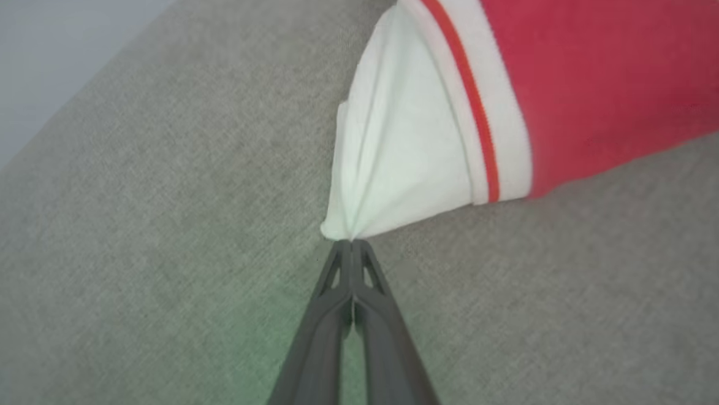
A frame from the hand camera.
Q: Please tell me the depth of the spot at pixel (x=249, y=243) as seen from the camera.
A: Looks like 128 mm.
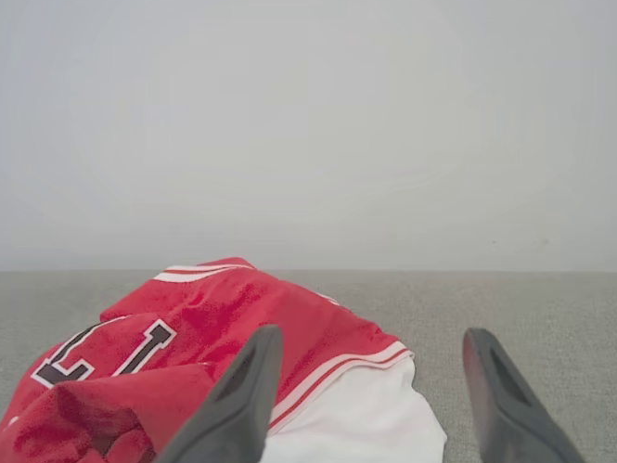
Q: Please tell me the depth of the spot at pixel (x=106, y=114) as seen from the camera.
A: Looks like 643 mm.
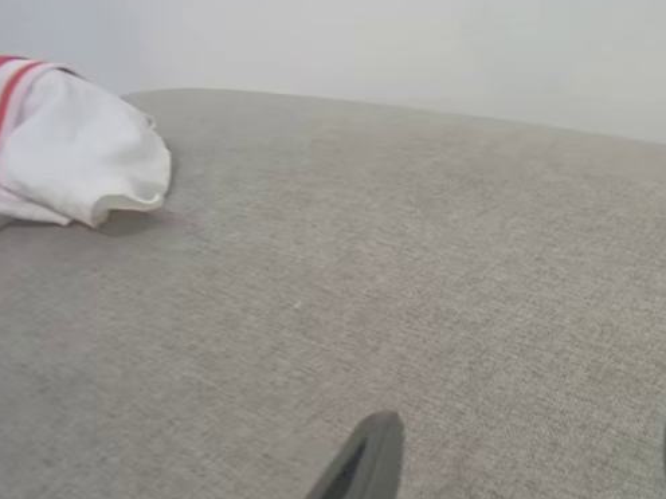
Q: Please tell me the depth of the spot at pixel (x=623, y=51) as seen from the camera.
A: Looks like 451 mm.
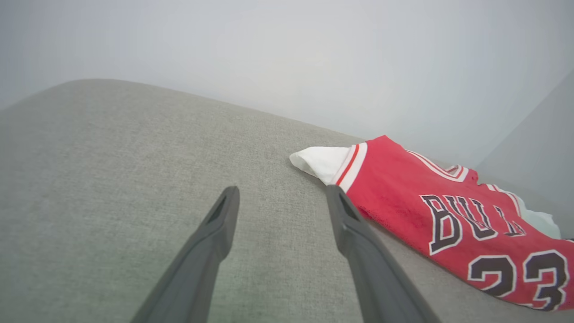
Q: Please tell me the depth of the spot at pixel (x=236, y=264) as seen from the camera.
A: Looks like 165 mm.
